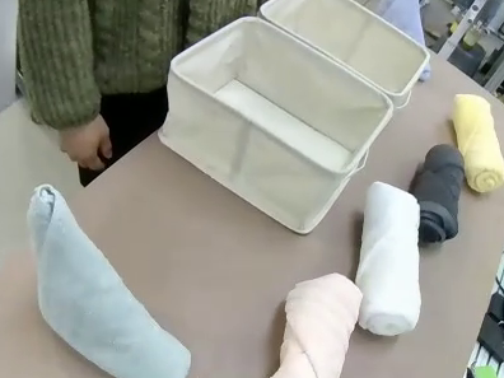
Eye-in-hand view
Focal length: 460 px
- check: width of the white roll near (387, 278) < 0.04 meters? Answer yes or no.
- No
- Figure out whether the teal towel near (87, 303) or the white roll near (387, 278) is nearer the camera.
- The teal towel
